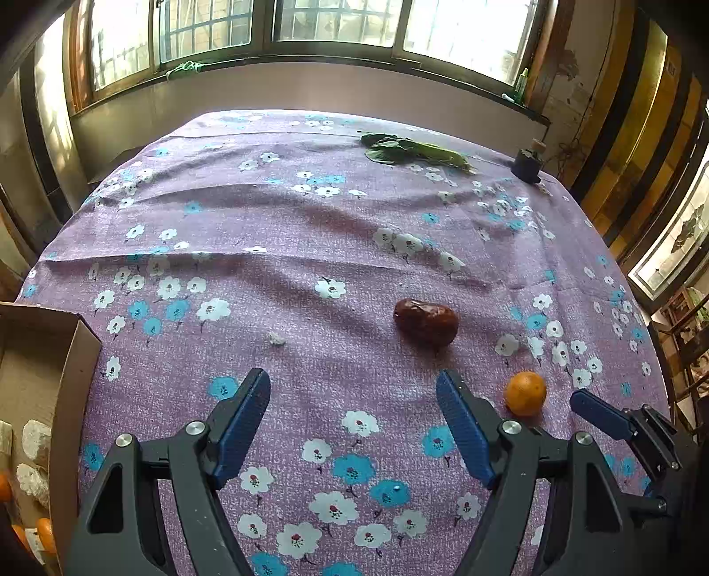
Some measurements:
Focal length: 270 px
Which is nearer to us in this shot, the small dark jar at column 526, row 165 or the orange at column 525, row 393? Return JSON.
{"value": "orange"}
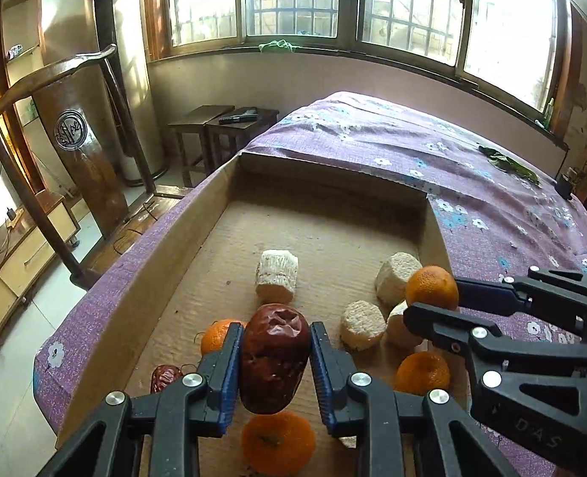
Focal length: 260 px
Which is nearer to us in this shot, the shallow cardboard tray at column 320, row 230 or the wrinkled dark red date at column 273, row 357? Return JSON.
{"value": "wrinkled dark red date"}
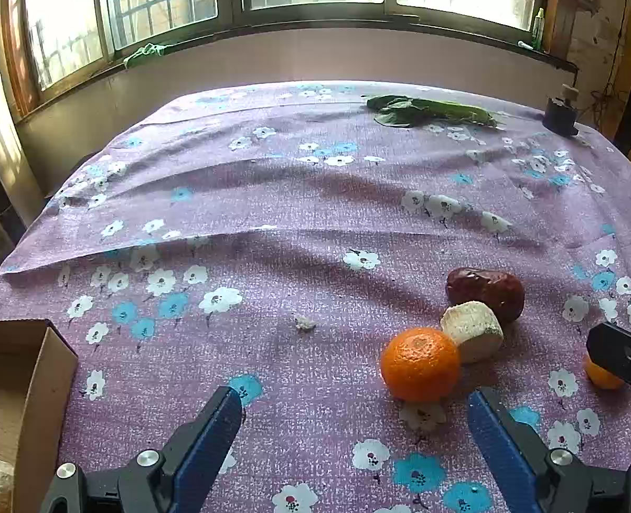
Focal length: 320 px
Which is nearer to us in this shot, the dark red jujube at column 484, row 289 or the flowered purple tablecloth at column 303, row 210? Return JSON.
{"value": "dark red jujube"}
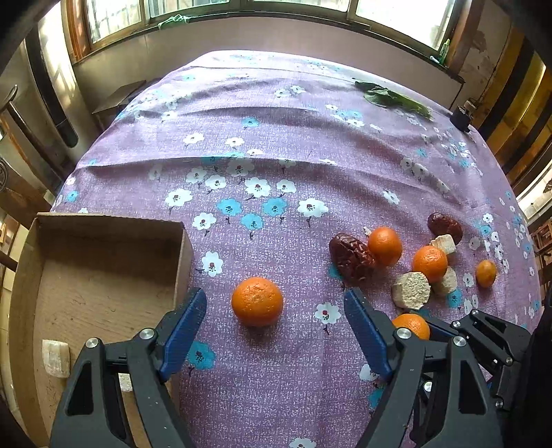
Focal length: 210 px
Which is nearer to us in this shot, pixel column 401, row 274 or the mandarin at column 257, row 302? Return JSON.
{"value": "mandarin at column 257, row 302"}
